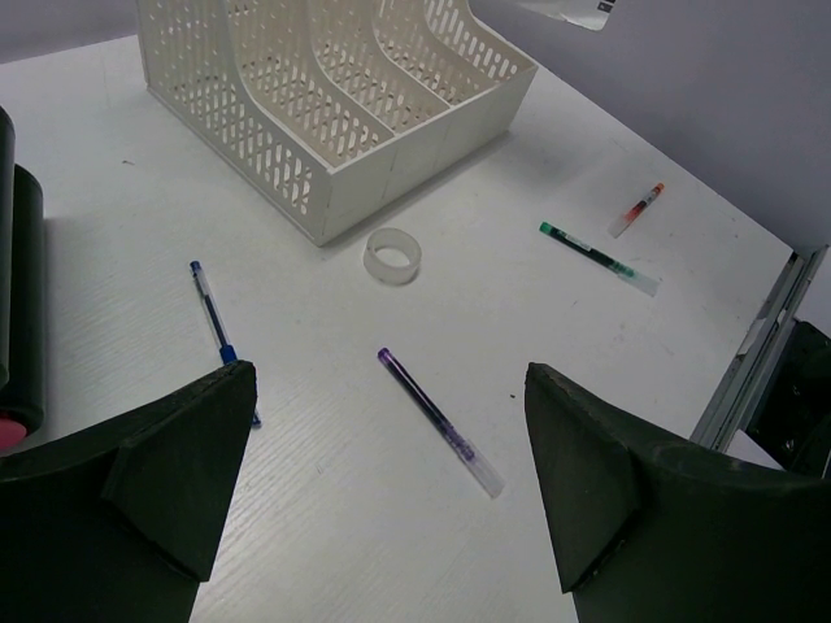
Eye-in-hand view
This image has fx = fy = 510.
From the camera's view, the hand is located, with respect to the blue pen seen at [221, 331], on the right.
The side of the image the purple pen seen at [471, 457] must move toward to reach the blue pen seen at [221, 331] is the left.
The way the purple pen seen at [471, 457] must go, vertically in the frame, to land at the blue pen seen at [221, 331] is up.
